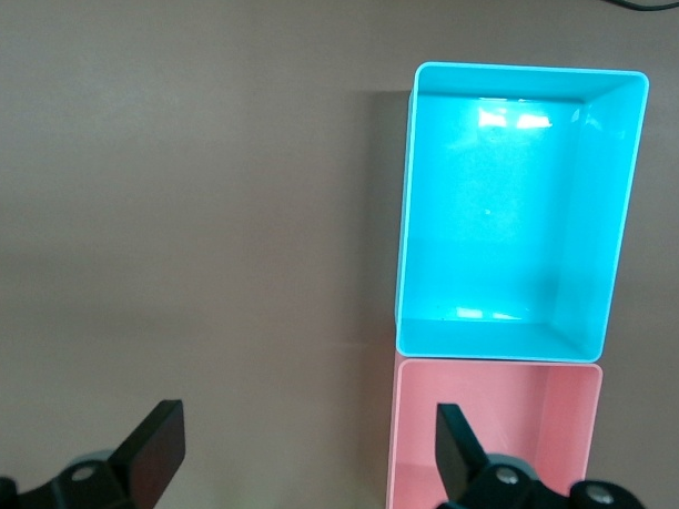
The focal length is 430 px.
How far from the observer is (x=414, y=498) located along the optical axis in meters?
0.644

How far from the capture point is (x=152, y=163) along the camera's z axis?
55.4cm

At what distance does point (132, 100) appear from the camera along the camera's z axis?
1.770ft

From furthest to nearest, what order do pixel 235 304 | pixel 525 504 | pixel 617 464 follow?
pixel 617 464, pixel 235 304, pixel 525 504

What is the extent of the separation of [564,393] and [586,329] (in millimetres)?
108

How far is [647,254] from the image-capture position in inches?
22.41

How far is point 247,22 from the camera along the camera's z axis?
52.1cm

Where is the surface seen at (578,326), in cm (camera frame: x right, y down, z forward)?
(29.9, 9.0, 53.1)

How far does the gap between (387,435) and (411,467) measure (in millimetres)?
64

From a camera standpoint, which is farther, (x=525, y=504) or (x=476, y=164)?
(x=476, y=164)

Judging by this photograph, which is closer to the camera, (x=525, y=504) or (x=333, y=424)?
(x=525, y=504)

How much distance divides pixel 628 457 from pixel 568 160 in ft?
1.479

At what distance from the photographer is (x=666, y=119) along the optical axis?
53.6 centimetres

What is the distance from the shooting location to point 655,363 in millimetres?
598

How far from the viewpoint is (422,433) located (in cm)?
62.3

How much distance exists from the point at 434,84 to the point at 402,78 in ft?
0.170

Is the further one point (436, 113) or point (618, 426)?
point (618, 426)

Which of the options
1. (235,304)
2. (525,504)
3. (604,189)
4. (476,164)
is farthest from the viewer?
(235,304)

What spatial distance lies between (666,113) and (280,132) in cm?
48.8

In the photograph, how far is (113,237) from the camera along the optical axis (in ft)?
1.881

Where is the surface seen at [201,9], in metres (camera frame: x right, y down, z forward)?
(-0.167, -0.297, 0.518)

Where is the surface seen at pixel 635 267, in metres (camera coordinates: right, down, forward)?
(0.400, 0.018, 0.573)

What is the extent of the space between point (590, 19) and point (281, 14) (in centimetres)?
37.5
